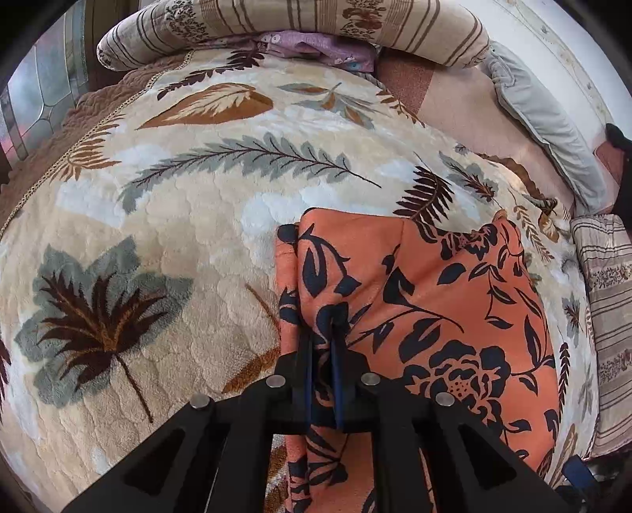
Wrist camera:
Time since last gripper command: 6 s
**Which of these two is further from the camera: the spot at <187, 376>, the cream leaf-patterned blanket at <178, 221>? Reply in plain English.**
My answer is the cream leaf-patterned blanket at <178, 221>.

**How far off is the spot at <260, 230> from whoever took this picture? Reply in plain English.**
The spot at <260, 230> sits about 17.0cm away.

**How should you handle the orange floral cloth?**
Pinch a fold gently and lift slowly.

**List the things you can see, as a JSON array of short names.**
["cream leaf-patterned quilt", "orange cloth with black floral print", "striped beige bolster", "striped beige cushion", "light grey cushion", "purple fabric", "black gripper"]

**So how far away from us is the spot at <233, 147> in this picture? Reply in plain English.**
About 20.3cm.

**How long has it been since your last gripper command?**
6 seconds

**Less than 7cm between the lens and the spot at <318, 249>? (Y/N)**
N

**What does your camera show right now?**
A black gripper is at an orange cloth with a black floral print, which lies on a cream quilt patterned with leaves, with pillows and cushions around the edges.

